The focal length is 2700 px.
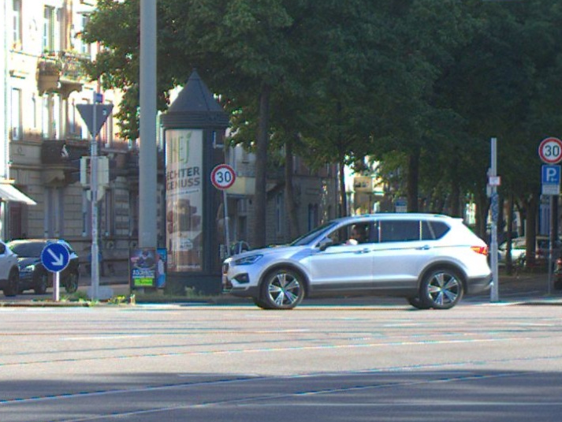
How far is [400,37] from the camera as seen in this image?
227 feet

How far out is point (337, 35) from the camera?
228 ft

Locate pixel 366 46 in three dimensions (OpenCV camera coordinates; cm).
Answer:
(215, -418, 6908)

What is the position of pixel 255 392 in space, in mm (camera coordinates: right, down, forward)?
(-202, 1433, 21516)

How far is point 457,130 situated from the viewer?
261 ft

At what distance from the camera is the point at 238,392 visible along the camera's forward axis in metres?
21.5

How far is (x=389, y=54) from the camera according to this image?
6851 centimetres

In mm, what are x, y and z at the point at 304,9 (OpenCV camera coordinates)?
(574, -4939, 67070)

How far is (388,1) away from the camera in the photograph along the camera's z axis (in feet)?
228

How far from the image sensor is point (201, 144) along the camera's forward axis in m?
65.2

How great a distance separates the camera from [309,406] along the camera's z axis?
1989 centimetres

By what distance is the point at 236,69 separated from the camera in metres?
71.1
